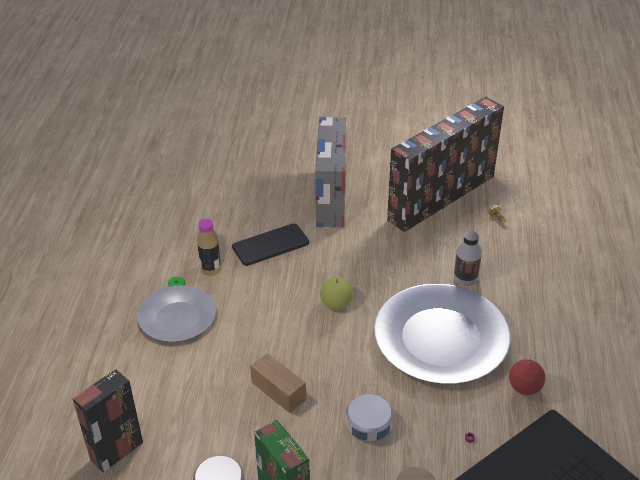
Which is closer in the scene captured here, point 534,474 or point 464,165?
point 534,474

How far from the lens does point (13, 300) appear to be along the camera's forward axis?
191.2cm

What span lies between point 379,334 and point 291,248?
1.051 feet

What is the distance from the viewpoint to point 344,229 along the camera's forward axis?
2074mm

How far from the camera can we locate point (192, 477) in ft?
5.207

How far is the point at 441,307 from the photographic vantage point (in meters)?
1.882

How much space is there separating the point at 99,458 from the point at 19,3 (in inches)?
72.03

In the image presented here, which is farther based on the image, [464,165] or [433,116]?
[433,116]

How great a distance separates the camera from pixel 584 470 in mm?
1577

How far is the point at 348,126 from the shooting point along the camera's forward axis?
93.64 inches

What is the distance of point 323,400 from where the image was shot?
171.0 cm

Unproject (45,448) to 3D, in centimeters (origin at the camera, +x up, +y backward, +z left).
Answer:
(-37.0, -163.4, 48.7)

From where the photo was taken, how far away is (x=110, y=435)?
156.0 centimetres

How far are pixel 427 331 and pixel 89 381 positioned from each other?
663 millimetres

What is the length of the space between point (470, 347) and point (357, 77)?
1022mm

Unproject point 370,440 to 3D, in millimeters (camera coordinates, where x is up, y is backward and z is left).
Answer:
(-356, -1635, -90)

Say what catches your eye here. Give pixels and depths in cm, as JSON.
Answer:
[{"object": "bottle", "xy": [468, 260], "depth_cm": 188.7}]

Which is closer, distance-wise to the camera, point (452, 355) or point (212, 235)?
point (452, 355)
